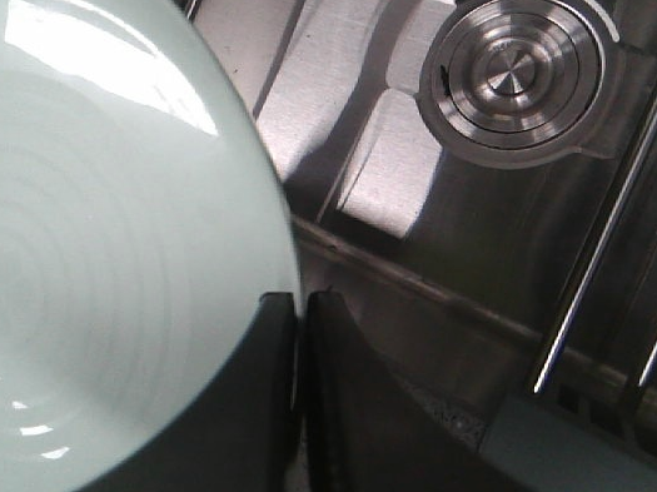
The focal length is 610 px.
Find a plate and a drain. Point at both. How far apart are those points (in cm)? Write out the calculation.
Plate: at (96, 230), depth: about 14.5 cm
Drain: at (511, 76), depth: about 44.5 cm
Difference across the image: about 21.6 cm
Depth difference = 44.5 - 14.5 = 30.0 cm
Straight-line distance = sqrt(difference across the image^2 + depth difference^2) = sqrt(21.6^2 + 30.0^2) = 37.0 cm
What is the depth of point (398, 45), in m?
0.488
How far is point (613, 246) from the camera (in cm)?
40.5
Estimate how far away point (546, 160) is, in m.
0.428
